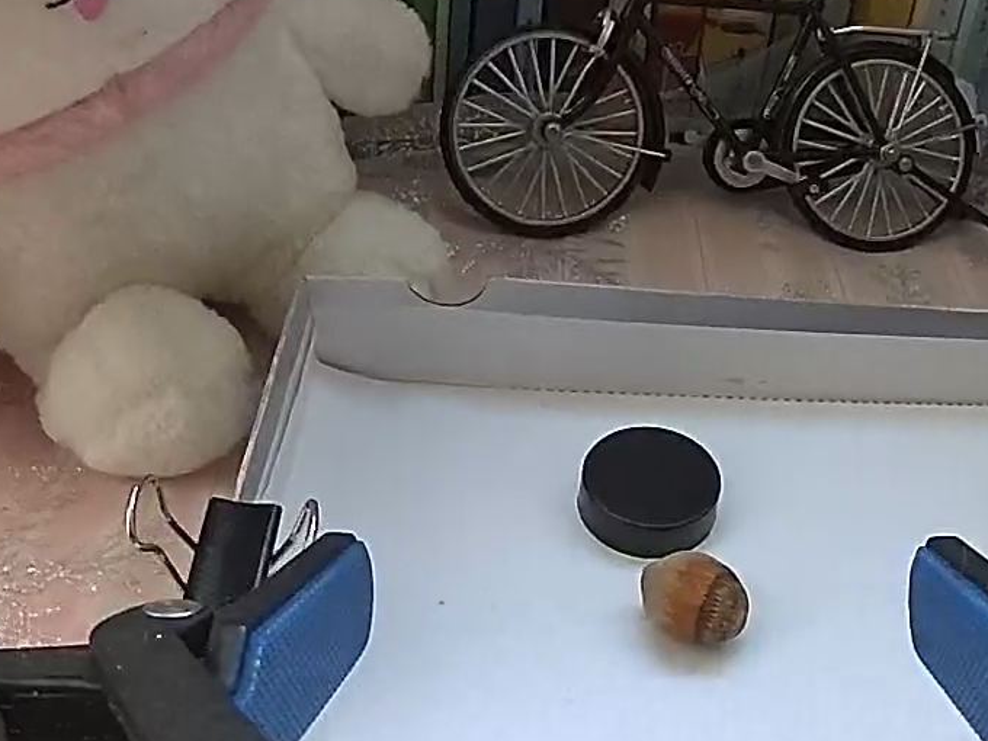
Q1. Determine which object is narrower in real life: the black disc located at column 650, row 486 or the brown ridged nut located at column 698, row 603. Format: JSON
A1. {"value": "brown ridged nut"}

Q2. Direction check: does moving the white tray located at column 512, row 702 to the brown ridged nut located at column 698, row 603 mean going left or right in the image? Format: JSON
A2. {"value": "right"}

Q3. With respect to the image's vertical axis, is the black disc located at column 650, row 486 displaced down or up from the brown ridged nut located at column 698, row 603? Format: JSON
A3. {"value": "up"}

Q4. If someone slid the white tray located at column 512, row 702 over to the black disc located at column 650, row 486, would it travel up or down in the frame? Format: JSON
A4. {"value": "up"}

